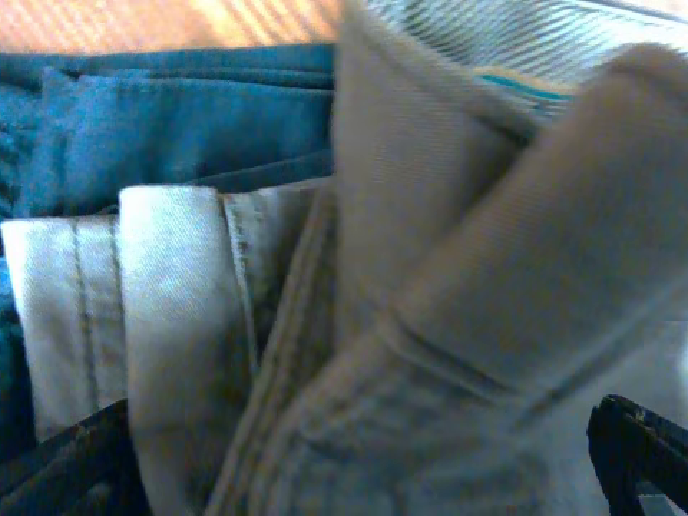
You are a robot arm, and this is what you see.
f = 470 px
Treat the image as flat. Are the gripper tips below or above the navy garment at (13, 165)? Below.
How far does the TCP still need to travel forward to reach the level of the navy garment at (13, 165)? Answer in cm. 5.1cm.
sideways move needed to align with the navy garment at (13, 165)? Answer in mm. 95mm left.
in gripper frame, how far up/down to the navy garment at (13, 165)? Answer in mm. 40mm up.
